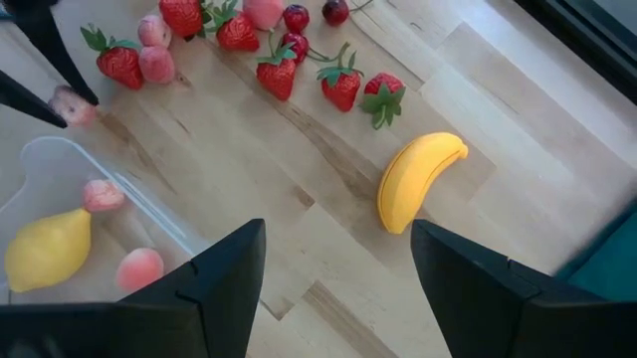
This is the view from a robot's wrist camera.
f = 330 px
From where the fingers are now, what move reaches the yellow lemon-like fruit? Give all three directions. (Unit: metres) Just the number. Positive means right and down and forward.
[-0.190, 0.064, 0.085]
Tell me the sideways distance I'd have to cover to line up with the yellow banana. (Unit: metres) Just the number. Positive means right.
0.061
How far must the jaws travel forward to reach the level of the yellow banana in metres? Just the number.
0.131
